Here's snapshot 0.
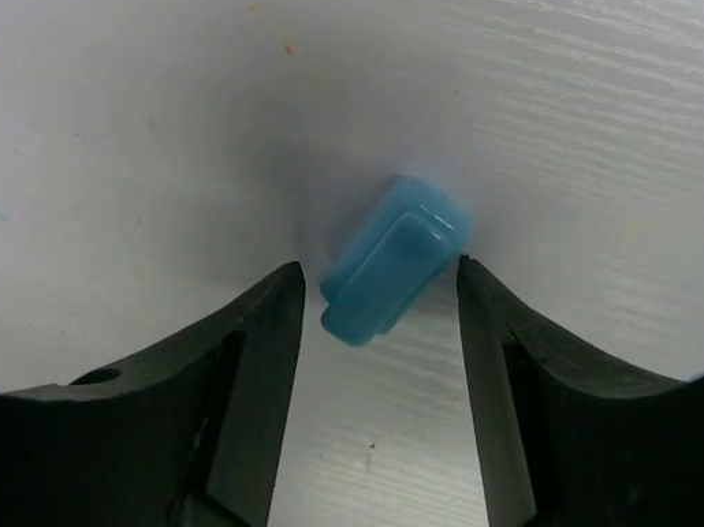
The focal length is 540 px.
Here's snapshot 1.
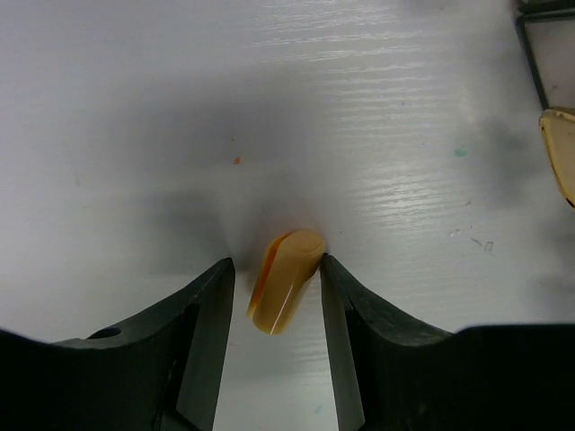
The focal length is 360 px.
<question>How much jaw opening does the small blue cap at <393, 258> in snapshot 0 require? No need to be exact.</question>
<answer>1 in</answer>
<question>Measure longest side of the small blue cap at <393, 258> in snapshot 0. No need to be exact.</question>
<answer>2 in</answer>
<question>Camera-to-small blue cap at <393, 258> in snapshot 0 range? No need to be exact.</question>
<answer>5 in</answer>
